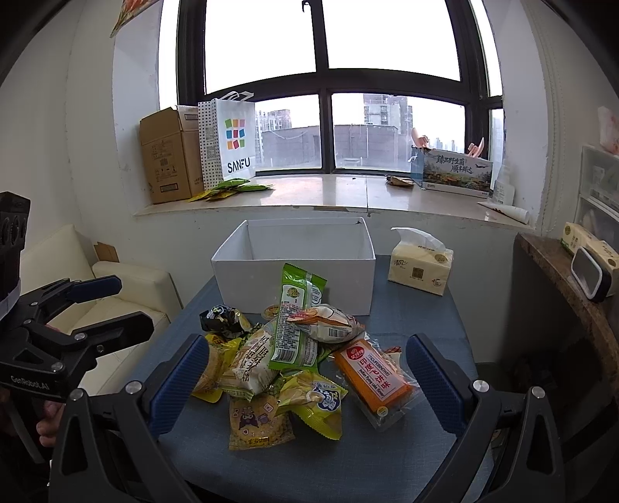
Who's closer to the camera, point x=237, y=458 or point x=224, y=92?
point x=237, y=458
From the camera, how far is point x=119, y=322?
102 mm
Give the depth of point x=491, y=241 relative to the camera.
520 mm
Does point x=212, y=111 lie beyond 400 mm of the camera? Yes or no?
yes
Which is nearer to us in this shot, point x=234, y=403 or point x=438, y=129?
point x=234, y=403
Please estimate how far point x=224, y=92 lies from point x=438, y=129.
1103 mm
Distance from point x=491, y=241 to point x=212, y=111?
1068 mm
